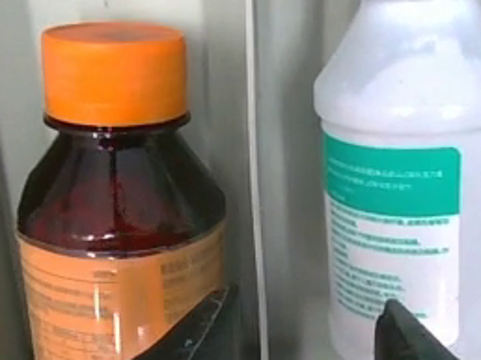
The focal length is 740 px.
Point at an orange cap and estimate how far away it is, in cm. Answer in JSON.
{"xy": [114, 71], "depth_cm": 13.8}
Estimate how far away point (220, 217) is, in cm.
15.9
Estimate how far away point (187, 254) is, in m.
0.151
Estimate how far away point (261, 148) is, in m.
0.183
